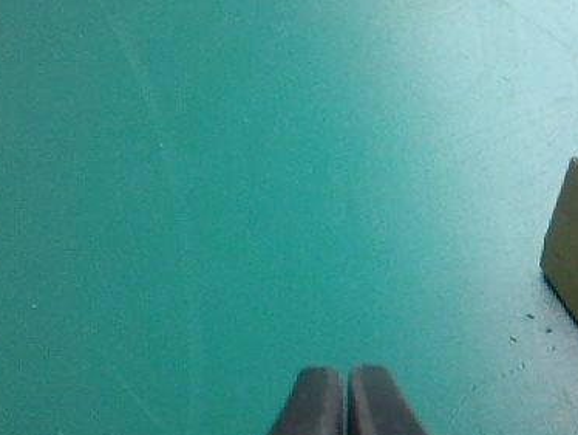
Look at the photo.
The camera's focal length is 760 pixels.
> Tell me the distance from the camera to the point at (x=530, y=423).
330mm
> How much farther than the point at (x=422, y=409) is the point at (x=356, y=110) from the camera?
77mm
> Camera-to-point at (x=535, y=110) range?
387mm
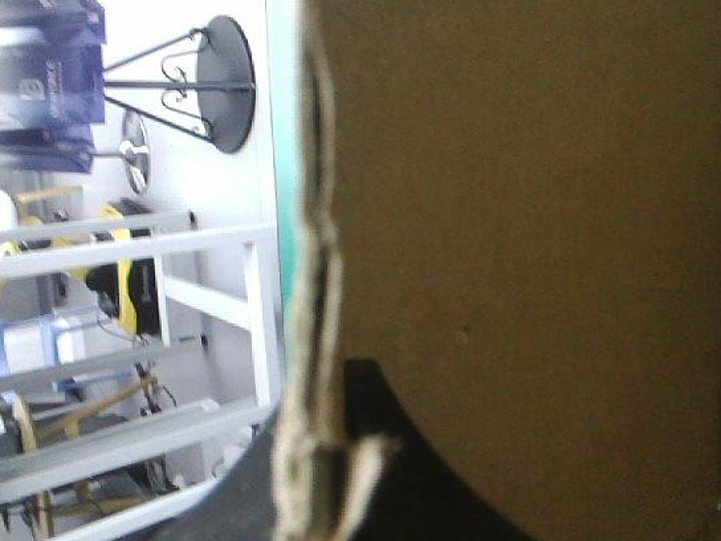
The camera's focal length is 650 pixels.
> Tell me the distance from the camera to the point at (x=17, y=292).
3746mm
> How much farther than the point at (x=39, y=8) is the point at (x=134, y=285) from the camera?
1361mm
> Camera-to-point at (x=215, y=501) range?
74mm
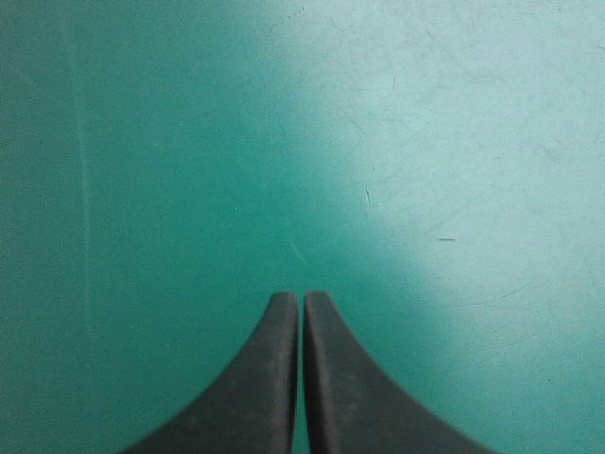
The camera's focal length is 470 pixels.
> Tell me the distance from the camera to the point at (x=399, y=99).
275mm
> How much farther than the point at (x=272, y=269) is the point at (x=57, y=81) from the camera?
46mm
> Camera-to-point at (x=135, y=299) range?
296mm
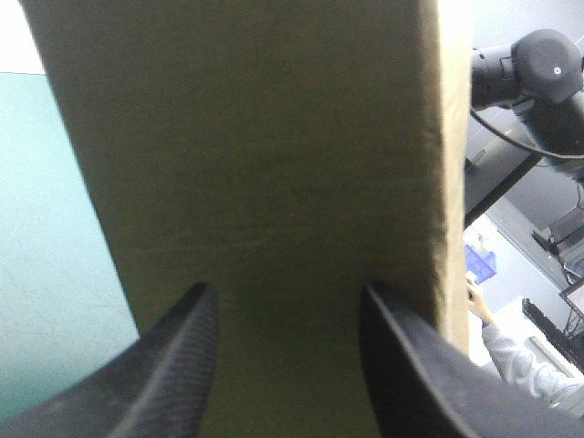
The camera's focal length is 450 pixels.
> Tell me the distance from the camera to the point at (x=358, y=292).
118mm
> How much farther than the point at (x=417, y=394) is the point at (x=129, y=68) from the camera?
41mm
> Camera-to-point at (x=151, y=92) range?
114mm
